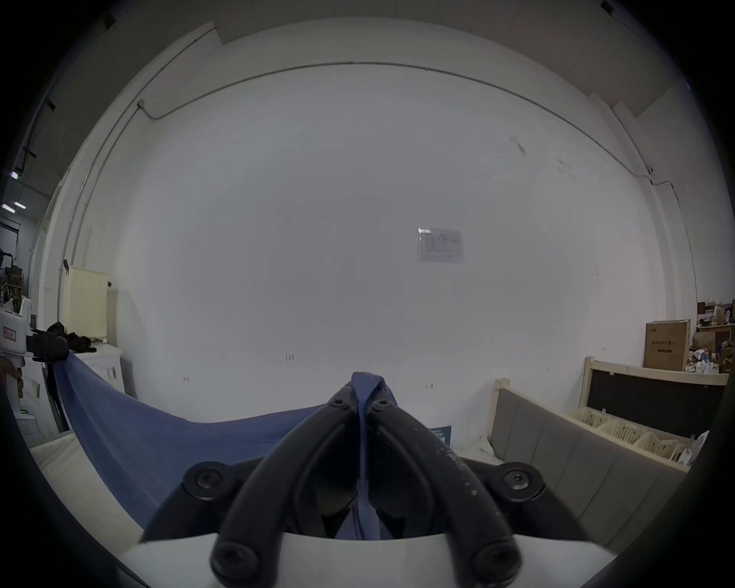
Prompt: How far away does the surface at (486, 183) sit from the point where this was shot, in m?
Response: 1.004 m

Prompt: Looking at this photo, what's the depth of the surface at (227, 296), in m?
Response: 0.905 m

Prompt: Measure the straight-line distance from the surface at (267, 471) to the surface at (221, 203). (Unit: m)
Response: 1.305 m

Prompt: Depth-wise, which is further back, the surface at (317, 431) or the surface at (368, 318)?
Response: the surface at (368, 318)

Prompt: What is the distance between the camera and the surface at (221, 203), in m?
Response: 0.948 m

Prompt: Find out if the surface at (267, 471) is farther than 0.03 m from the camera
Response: yes

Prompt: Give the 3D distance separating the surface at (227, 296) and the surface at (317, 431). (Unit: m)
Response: 1.062 m

